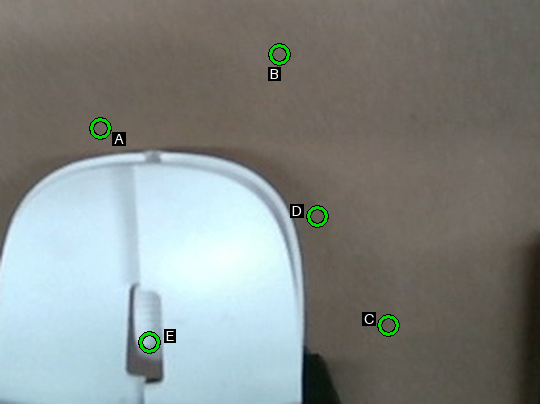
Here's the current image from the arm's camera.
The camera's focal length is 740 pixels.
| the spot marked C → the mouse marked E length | 4.9 cm |
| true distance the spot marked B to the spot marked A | 3.7 cm |
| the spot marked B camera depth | 14.0 cm |
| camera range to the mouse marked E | 14.3 cm |
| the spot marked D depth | 14.9 cm |
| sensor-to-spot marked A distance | 14.1 cm |
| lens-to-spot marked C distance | 15.6 cm |
